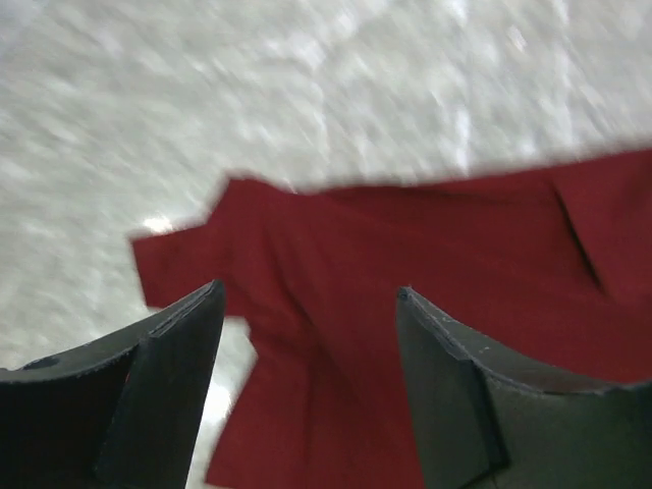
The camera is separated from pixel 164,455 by 9.6 cm.
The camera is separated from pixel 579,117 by 36.4 cm.
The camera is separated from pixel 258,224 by 32.1 cm.
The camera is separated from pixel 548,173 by 35.2 cm.
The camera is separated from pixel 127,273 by 31.2 cm.
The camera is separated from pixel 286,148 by 33.4 cm.
